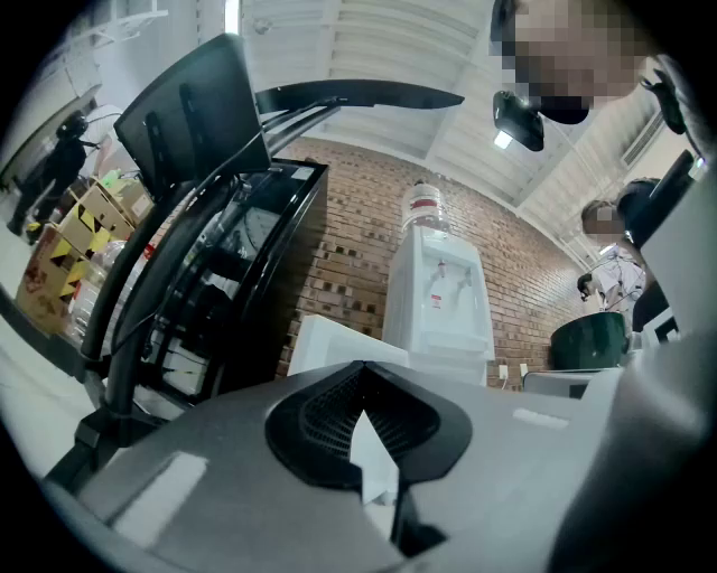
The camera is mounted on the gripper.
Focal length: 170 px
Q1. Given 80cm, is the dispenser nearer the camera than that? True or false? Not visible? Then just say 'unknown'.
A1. True.

